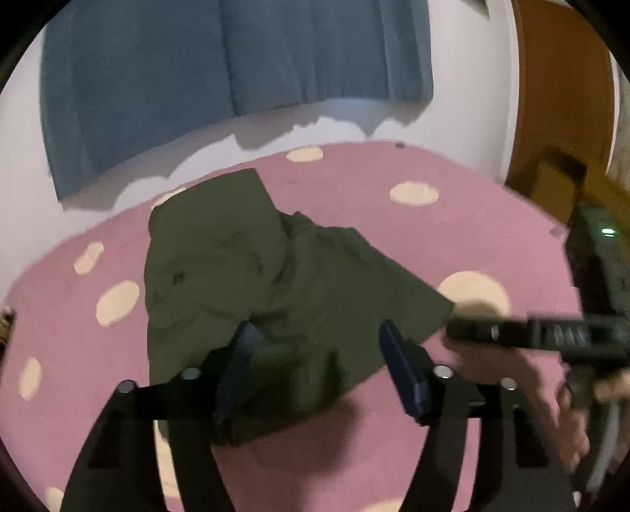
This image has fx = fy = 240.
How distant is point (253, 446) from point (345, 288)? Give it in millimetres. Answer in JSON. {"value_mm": 176}
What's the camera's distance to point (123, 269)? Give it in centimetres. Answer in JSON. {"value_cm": 33.9}
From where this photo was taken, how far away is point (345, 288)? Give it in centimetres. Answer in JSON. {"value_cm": 24.4}
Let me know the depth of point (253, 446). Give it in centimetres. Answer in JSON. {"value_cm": 15.6}
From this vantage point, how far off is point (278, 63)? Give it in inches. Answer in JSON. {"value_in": 20.3}
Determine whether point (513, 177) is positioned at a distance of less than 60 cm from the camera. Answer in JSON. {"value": false}
